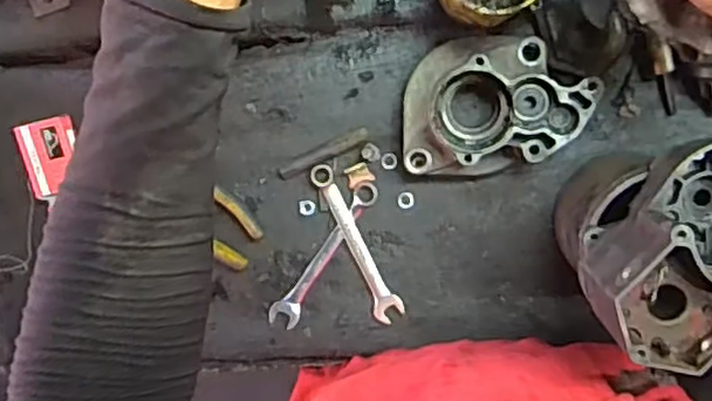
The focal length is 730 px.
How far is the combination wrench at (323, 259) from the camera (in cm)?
62.7
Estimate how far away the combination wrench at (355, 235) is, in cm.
62.1
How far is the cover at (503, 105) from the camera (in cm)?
56.6
